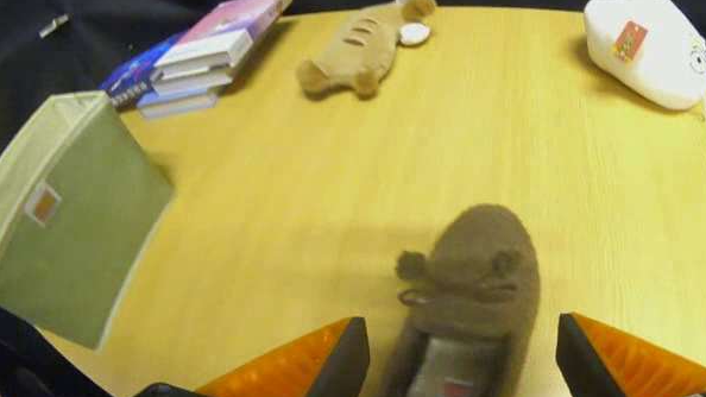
Operator: From where this photo was taken, how far away is the spot at pixel (485, 271)?
Robot: Approx. 9.5 inches.
Operator: How far is the spot at pixel (605, 68) from me, looking through this camera?
Robot: Approx. 15.1 inches.
Operator: So how far away from us is the bow near (477, 288) in this picture?
Robot: Approx. 9.2 inches.
Operator: Looking at this photo, is the spot at pixel (260, 90) or the spot at pixel (465, 347) farther from where the picture was taken?
Robot: The spot at pixel (260, 90).
Operator: So how much further back is the spot at pixel (342, 138) than the spot at pixel (506, 295), then?
Robot: Approx. 9.2 inches.
Operator: What's the camera's distance to the spot at pixel (477, 183)?
Robot: Approx. 14.3 inches.
